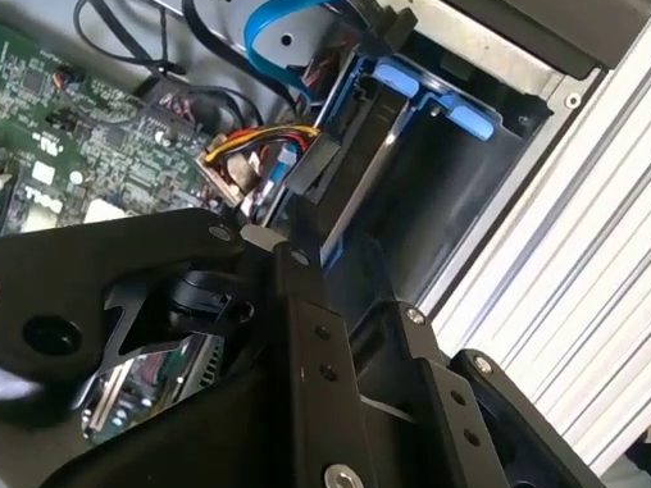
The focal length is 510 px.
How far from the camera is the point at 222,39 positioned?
0.229 metres

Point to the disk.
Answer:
(368, 174)

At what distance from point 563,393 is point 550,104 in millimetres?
317

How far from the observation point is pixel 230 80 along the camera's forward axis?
32.0 centimetres

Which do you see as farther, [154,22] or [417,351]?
[154,22]

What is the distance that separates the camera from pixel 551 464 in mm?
93

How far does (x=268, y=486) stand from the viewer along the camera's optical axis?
0.067 metres

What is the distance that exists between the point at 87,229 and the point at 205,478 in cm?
5.1

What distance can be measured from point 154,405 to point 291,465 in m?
0.353

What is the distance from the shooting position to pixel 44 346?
6.8 centimetres

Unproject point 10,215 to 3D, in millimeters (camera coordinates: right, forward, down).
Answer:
(-218, 342, -20)

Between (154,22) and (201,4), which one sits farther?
(154,22)

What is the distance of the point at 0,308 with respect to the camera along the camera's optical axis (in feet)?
0.216

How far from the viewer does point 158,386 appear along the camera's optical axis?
37.9 centimetres

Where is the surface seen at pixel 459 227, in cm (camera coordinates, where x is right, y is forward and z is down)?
(5.4, 20.7, -0.7)

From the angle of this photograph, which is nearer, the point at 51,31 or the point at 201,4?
the point at 201,4

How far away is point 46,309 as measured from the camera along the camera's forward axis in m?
0.069

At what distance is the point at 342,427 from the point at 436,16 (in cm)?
13.5
